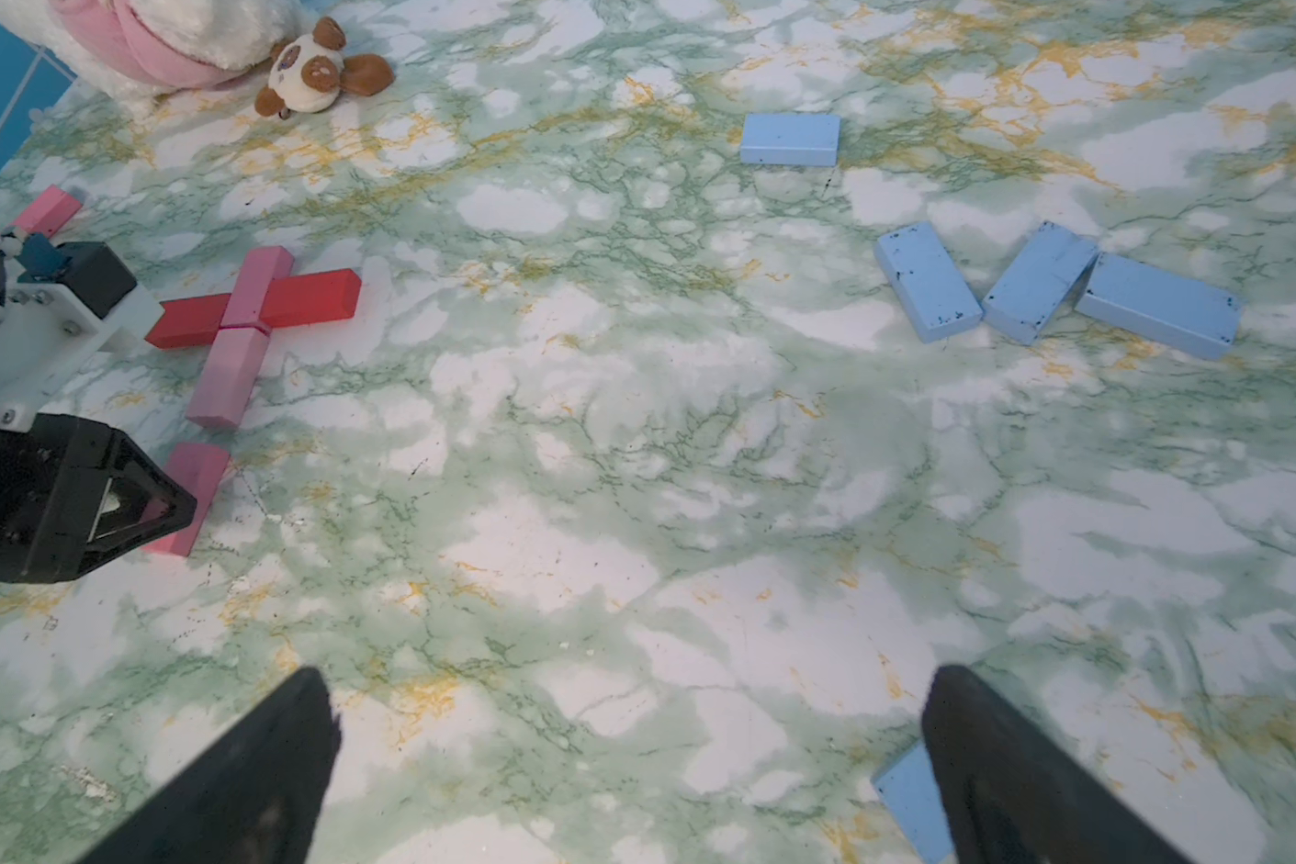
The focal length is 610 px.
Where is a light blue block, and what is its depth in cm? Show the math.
Position in the image: (1145, 299)
Edge pixels: (1149, 338), (1174, 273)
Span in pixels = √((1174 - 1149)² + (338 - 273)²) = 70 px
Actual span ≈ 3.3 cm
Distance = focal length × actual span / span in pixels = 610 × 3.3 / 70 = 28.8 cm
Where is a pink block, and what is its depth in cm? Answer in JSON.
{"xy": [233, 364], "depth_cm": 39.8}
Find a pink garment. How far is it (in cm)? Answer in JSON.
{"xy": [111, 31], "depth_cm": 48.2}
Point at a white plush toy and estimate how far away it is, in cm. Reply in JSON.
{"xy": [166, 12], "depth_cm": 46.4}
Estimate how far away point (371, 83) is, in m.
0.51
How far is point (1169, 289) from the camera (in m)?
0.30
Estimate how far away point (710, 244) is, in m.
0.38
